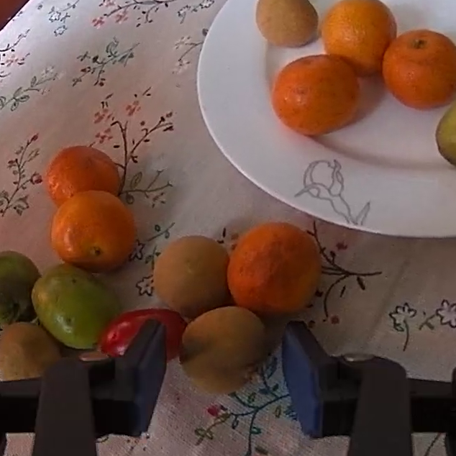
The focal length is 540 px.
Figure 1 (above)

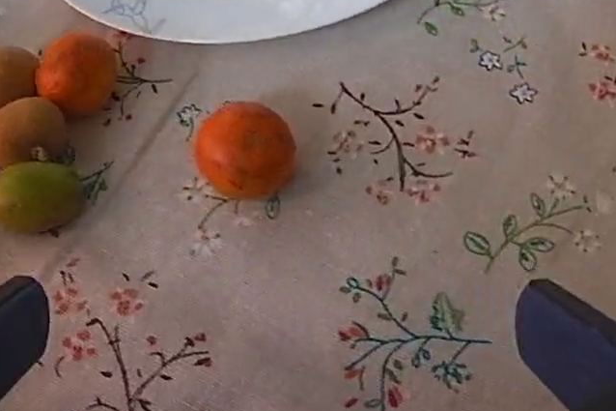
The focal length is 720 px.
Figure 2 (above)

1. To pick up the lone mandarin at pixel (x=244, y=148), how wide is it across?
About 0.03m across.
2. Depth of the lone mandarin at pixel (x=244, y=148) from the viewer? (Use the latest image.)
I'd say 0.22m.
